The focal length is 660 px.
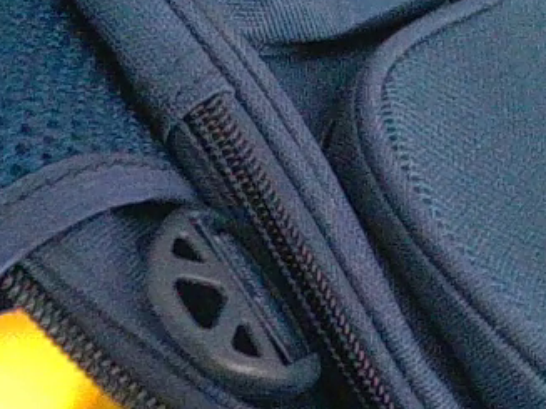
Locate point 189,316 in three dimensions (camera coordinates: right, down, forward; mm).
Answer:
(-11, 15, 84)

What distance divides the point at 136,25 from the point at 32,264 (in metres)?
0.043

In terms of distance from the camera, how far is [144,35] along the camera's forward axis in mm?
104

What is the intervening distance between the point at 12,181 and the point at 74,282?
0.055ft

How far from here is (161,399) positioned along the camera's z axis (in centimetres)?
7.8

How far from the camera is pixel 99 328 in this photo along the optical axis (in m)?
0.079

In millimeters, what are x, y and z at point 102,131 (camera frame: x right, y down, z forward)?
(-25, -11, 96)

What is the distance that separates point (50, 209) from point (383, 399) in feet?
0.180

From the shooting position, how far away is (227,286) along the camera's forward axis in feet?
0.286

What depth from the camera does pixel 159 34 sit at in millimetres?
103

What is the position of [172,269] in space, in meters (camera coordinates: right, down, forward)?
(-0.013, 0.008, 0.084)

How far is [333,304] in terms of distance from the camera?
0.096 metres

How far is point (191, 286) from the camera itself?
3.42 inches

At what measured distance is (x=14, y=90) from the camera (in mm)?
93

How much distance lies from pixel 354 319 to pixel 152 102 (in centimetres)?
4.5

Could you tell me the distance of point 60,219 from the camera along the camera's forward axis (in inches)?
3.21

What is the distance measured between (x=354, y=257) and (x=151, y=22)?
0.156 ft

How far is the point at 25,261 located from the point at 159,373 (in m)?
0.022
